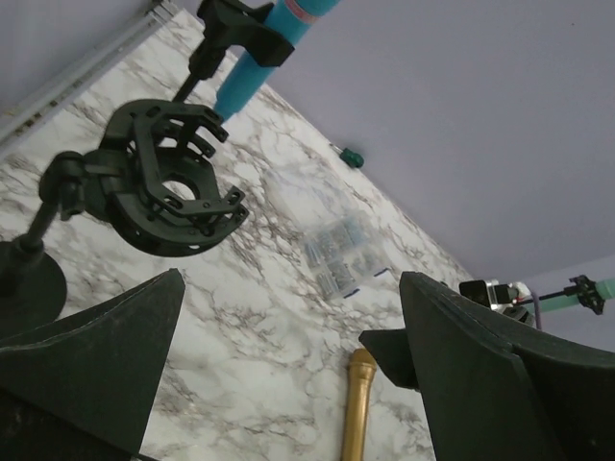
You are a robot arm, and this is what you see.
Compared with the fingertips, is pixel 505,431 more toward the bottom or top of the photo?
bottom

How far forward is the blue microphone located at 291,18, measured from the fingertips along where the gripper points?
10.0 inches

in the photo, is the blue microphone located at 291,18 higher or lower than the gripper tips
higher

